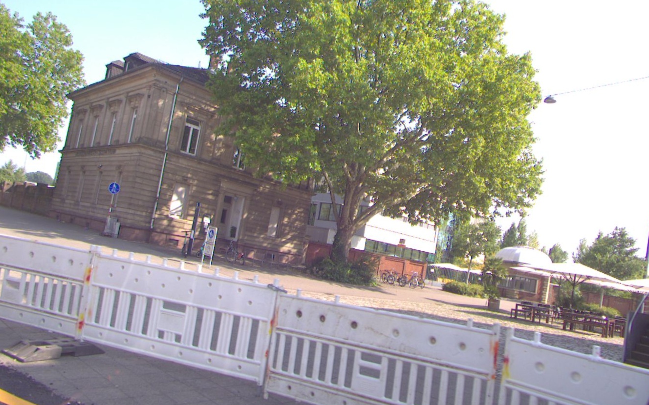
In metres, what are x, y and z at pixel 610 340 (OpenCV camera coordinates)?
(9.93, 4.62, 15.87)

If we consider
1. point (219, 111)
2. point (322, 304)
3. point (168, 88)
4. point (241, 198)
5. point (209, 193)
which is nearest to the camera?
point (322, 304)

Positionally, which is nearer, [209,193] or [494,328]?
[494,328]

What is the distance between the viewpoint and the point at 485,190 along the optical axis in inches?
1011

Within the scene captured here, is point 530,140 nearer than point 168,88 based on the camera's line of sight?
Yes

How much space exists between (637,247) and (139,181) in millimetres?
39476

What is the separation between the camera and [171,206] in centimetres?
2992

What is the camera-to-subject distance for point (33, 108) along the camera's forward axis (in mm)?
40967

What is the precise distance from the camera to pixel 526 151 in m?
27.5

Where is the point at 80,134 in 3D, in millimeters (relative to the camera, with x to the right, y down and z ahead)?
(-18149, -4827, 37789)

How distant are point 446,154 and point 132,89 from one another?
19.9 meters

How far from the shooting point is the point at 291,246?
35.8 meters

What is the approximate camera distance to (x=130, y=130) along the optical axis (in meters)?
31.2

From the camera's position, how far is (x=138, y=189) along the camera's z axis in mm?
28338

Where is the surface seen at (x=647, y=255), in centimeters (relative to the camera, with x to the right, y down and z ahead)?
(2863, 453, 4061)

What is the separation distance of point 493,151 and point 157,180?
2053 cm

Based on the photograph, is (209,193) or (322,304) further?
(209,193)

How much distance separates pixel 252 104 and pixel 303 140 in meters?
6.23

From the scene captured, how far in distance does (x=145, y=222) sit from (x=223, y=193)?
5200mm

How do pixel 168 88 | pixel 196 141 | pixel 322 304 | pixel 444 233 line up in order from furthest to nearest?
pixel 444 233 > pixel 196 141 > pixel 168 88 > pixel 322 304

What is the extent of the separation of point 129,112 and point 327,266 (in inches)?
606

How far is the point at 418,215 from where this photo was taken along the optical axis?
131ft

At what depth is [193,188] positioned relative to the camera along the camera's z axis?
3056 centimetres
